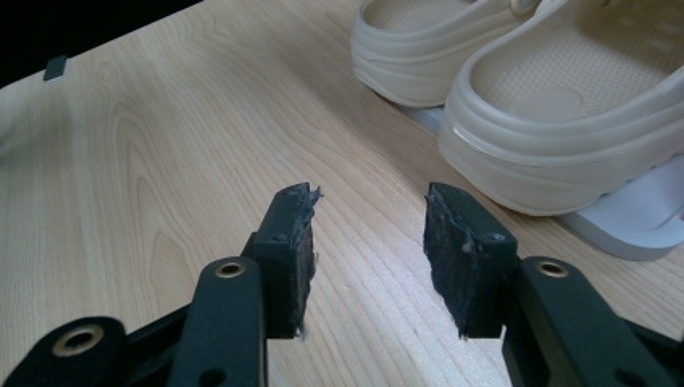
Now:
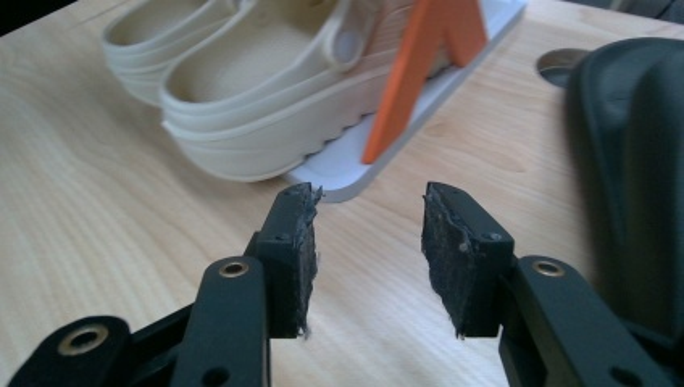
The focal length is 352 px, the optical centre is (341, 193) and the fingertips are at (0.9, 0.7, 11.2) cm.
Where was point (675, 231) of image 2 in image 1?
out of view
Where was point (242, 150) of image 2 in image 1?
[556, 182]
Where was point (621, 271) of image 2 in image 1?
out of view
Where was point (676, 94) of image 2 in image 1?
out of view
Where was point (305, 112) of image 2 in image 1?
[646, 147]
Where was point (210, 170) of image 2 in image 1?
[493, 193]
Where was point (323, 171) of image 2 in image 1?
[623, 220]
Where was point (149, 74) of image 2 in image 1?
[404, 66]
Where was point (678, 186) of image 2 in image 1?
out of view
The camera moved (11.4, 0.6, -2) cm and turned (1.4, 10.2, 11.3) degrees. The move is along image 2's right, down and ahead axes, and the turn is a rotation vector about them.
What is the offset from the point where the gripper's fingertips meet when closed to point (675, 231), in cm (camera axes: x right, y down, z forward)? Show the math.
Match in image 1: out of view, so can't triangulate
Depth by eye ≈ 11.9 cm
Right of the camera = (x - centre x) · depth / focal length = (675 - 341) · 11.9 / 352 = 11.3 cm
Down from the camera = (y - centre y) · depth / focal length = (231 - 193) · 11.9 / 352 = 1.3 cm
Offset = (right, down, depth) - fingertips = (11.3, 1.3, 11.9) - (0.9, 0.7, 11.2) = (10.4, 0.6, 0.7) cm
Between the fingers? no
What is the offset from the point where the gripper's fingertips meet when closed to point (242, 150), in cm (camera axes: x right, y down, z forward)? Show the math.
Match in image 1: (556, 182)
Lens distortion: small
Corrected for the turn = (556, 182) rotated by (-1.4, -10.2, -11.3) degrees = (473, 159)
Parallax in x = 473 - 242 = 231 px
Pixels from centre = 473 - 341 = 132 px
Depth = (focal length · move right - pixels from centre · move ahead) / parallax = (352 · 11.4 - 132 · (-2)) / 231 = (4012.8 - (-264)) / 231 = 4276.8 / 231 = 18.5 cm
Right of the camera = (x - centre x) · depth / focal length = (242 - 341) · 18.5 / 352 = -5.2 cm
Down from the camera = (y - centre y) · depth / focal length = (150 - 193) · 18.5 / 352 = -2.3 cm
Offset = (right, down, depth) - fingertips = (-5.2, -2.3, 18.5) - (0.9, 0.7, 11.2) = (-6.1, -3.0, 7.3) cm
Between the fingers? no
